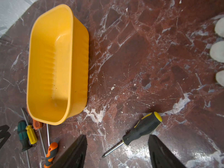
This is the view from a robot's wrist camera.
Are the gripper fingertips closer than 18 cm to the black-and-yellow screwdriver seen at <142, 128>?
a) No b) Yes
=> b) Yes
